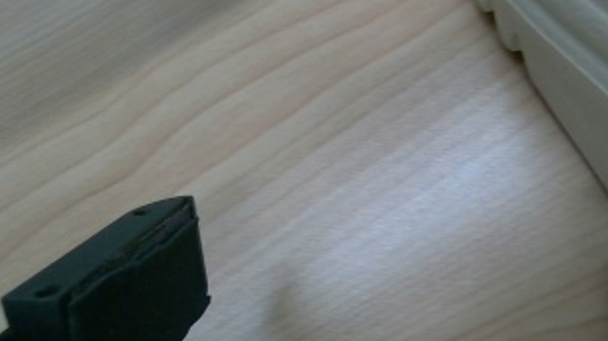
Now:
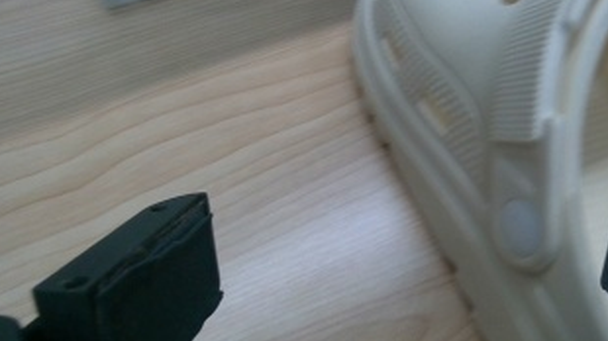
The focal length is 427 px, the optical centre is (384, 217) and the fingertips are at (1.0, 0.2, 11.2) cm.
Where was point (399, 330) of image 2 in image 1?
[586, 340]
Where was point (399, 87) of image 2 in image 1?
out of view
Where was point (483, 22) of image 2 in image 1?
out of view
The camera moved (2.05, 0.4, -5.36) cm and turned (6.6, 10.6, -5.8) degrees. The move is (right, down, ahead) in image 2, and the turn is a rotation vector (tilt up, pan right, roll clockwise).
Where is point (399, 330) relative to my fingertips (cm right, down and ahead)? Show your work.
Same point in image 1: (586, 340)
Lens distortion: small
Corrected for the turn = (586, 340) rotated by (-6.6, -10.6, 5.8) degrees = (487, 401)
Shift in x = 487 − 399 = 88 px
Pixels from centre = 487 − 384 = 103 px
Depth = (focal length × move right − pixels from centre × move ahead) ÷ shift = (427 × 2.05 − 103 × (-5.36)) ÷ 88 = (875.35 − (-552.08)) ÷ 88 = 1427.43 ÷ 88 = 16.2 cm
Right of the camera = (x − centre x) × depth ÷ focal length = (399 − 384) × 16.2 ÷ 427 = 0.6 cm
Down from the camera = (y − centre y) × depth ÷ focal length = (330 − 217) × 16.2 ÷ 427 = 4.3 cm
From the fingertips = (right, down, depth) − fingertips = (0.6, 4.3, 16.2) − (1.0, 0.2, 11.2) = (-0.4, 4.1, 5.0) cm
Would the fingertips close on that exact spot? no
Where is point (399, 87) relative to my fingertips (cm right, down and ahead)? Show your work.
Same point in image 1: out of view, so can't triangulate
Estimated depth ≈ 16.6 cm
Right of the camera = (x − centre x) × depth ÷ focal length = (399 − 384) × 16.6 ÷ 427 = 0.6 cm
Down from the camera = (y − centre y) × depth ÷ focal length = (87 − 217) × 16.6 ÷ 427 = -5.1 cm
From the fingertips = (right, down, depth) − fingertips = (0.6, -5.1, 16.6) − (1.0, 0.2, 11.2) = (-0.4, -5.3, 5.4) cm
Would the fingertips close on that exact spot? no
